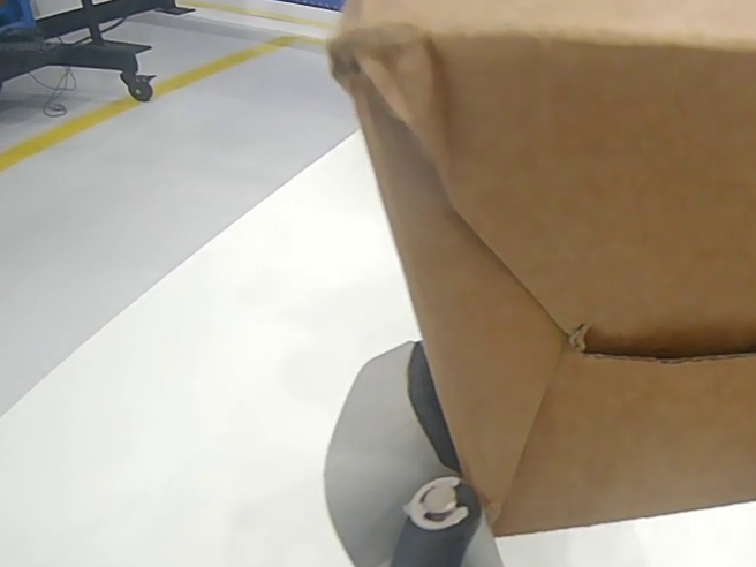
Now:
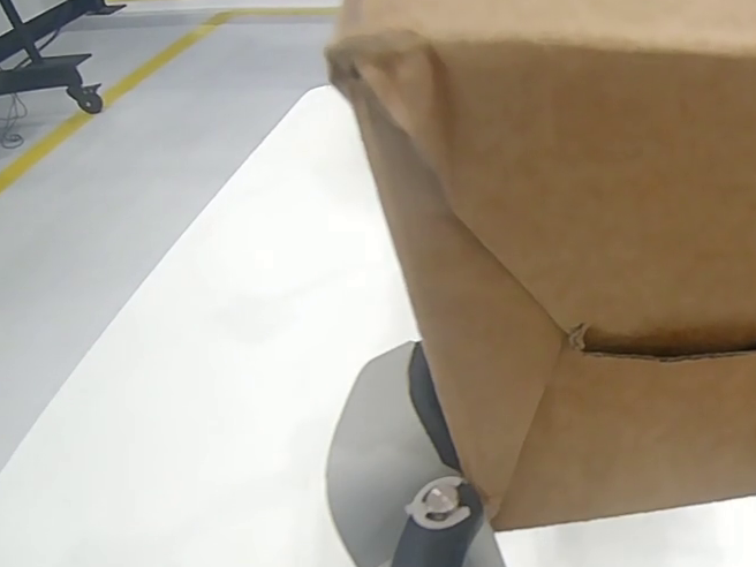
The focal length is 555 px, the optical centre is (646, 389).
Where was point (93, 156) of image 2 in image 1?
[132, 140]
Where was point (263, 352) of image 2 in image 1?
[288, 346]
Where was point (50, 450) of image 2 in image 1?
[60, 400]
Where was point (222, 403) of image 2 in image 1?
[241, 387]
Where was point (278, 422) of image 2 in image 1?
[292, 414]
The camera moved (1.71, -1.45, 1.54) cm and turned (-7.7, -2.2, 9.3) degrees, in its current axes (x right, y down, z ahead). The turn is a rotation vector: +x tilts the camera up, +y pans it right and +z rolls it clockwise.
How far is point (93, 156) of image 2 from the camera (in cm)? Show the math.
Match in image 1: (132, 140)
Lens distortion: too large to triangulate
Depth by eye ≈ 160.4 cm
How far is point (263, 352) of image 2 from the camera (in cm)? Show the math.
Match in image 1: (288, 346)
Lens distortion: too large to triangulate
Depth by eye ≈ 33.6 cm
